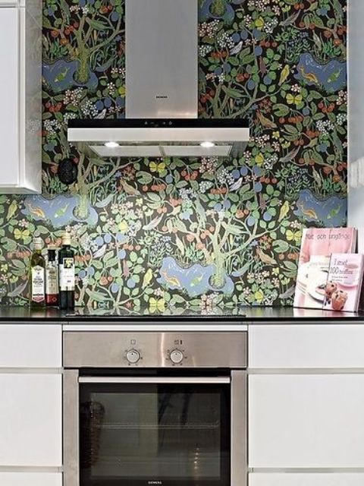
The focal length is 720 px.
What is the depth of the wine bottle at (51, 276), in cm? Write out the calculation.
Edge pixels: (51, 247), (52, 305)
Real size ≈ 26.8 cm
Apparent size = √((52 - 51)² + (305 - 247)²) = 58 px
Depth = focal length × real size / apparent size = 720 × 26.8 / 58 = 332.7 cm
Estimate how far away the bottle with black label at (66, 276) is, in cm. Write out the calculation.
Edge pixels: (65, 232), (67, 310)
Real size ≈ 35.6 cm
Apparent size = √((67 - 65)² + (310 - 232)²) = 78 px
Depth = focal length × real size / apparent size = 720 × 35.6 / 78 = 328.6 cm
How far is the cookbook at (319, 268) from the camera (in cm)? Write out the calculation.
Edge pixels: (329, 227), (319, 309)
Real size ≈ 37.2 cm
Apparent size = √((329 - 319)² + (309 - 227)²) = 83 px
Depth = focal length × real size / apparent size = 720 × 37.2 / 83 = 322.7 cm
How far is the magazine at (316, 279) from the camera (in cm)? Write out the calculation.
Edge pixels: (319, 256), (312, 307)
Real size ≈ 23.2 cm
Apparent size = √((319 - 312)² + (307 - 256)²) = 51 px
Depth = focal length × real size / apparent size = 720 × 23.2 / 51 = 327.5 cm
